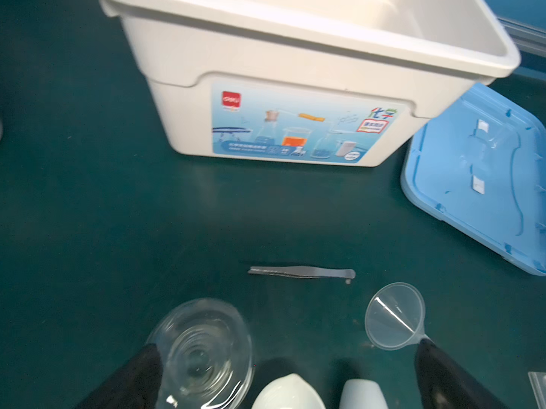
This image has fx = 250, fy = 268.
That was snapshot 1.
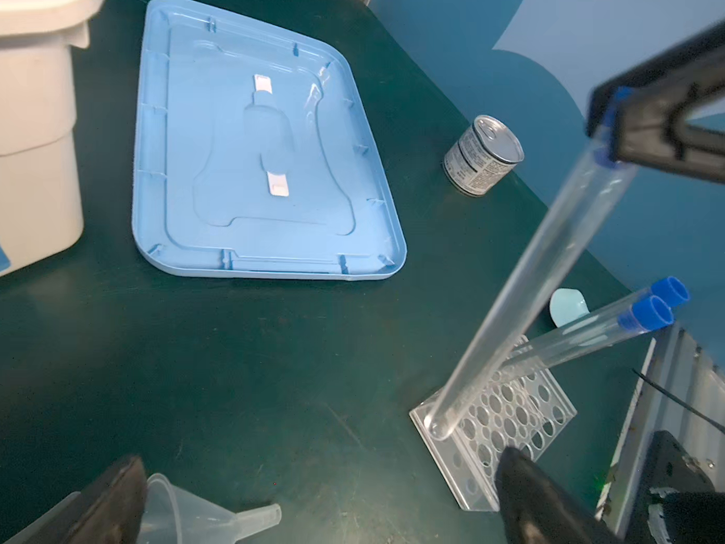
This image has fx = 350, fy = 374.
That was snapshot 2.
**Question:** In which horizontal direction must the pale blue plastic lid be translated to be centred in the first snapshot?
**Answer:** left

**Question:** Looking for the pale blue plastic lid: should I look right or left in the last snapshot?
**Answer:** left

